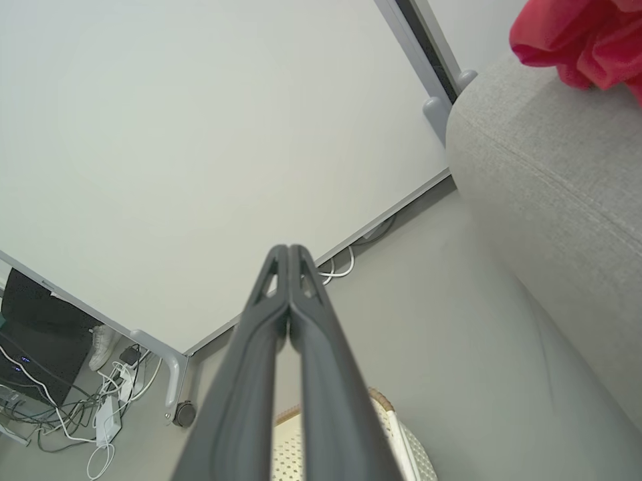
Depth estimate for the spot at [151, 397], please.
110 cm
How far does the camera sit from the spot at [579, 95]?
27 cm
Camera distance of the spot at [588, 199]?
23 cm
